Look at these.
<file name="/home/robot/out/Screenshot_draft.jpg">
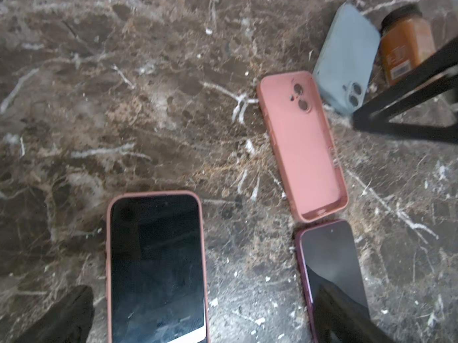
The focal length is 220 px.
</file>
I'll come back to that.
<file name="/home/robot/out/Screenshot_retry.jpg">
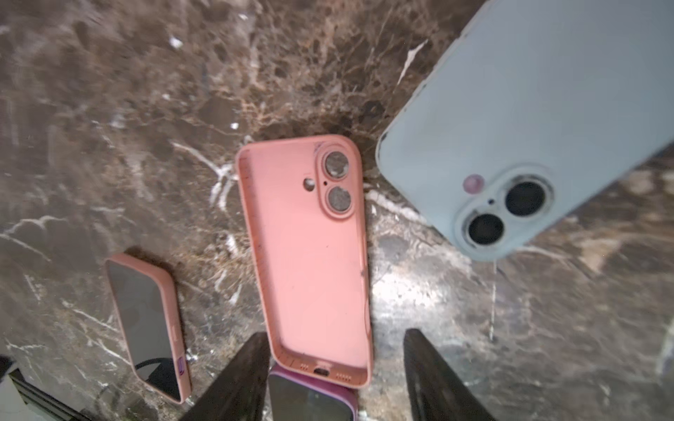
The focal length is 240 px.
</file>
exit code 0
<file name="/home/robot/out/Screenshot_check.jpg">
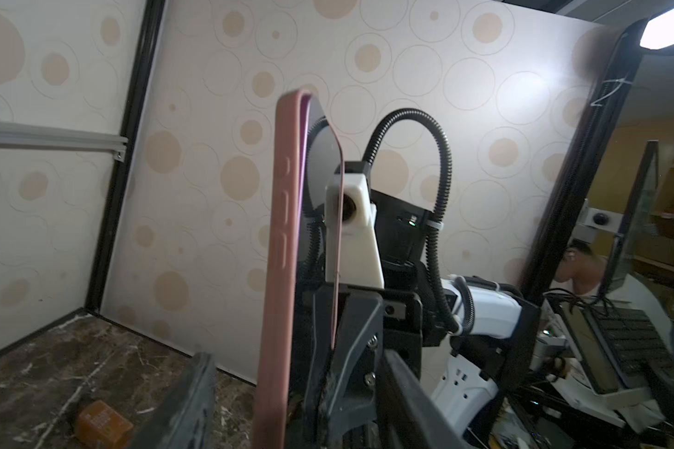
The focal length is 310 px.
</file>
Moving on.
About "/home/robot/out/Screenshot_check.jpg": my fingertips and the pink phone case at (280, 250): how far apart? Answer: From the fingertips, the distance to the pink phone case at (280, 250) comes to 3.5 cm.
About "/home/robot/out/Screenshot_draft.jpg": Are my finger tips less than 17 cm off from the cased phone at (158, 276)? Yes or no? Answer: yes
